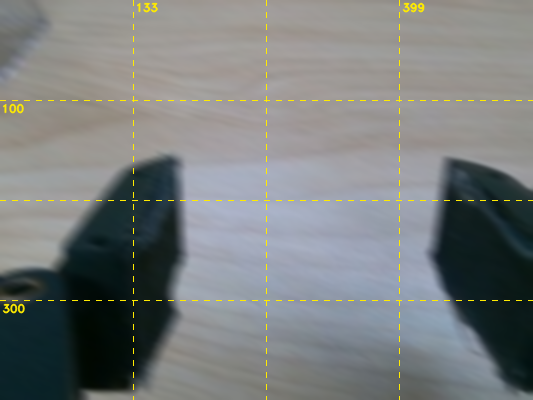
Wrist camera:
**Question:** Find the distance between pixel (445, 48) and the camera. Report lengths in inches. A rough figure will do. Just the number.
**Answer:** 7

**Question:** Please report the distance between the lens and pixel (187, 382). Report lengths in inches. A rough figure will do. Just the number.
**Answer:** 5

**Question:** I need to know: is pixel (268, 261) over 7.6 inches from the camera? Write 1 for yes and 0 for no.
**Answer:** 0

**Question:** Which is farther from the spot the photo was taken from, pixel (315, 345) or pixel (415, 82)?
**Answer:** pixel (415, 82)

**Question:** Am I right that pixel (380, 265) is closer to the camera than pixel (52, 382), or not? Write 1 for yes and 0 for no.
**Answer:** 0

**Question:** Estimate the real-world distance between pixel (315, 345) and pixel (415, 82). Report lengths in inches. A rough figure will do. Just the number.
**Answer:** 4

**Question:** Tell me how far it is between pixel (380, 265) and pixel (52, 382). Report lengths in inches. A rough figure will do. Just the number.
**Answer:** 4

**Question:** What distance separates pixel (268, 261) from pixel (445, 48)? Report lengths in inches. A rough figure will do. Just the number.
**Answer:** 4

